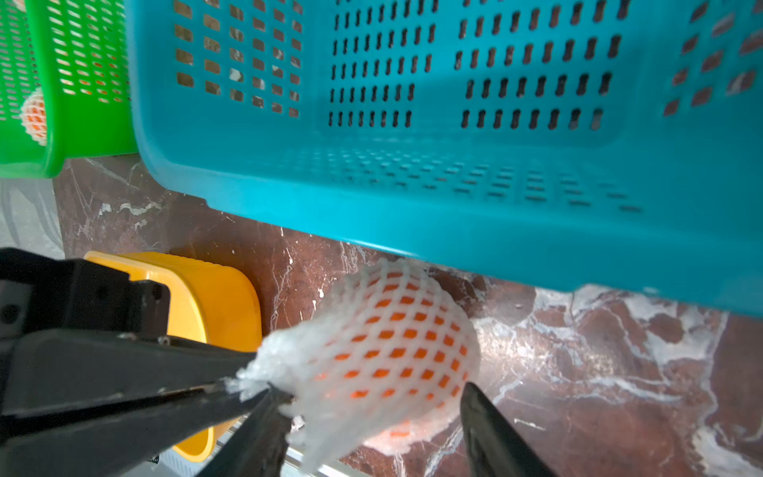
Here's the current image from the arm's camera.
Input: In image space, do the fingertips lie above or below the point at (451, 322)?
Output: Below
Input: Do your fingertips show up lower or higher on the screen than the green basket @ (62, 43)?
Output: Lower
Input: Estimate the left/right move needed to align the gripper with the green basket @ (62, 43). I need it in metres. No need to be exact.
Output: Left 0.26 m
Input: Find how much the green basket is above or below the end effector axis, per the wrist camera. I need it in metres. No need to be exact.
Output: Up 0.12 m
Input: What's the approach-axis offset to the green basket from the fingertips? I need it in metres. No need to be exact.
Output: 0.20 m
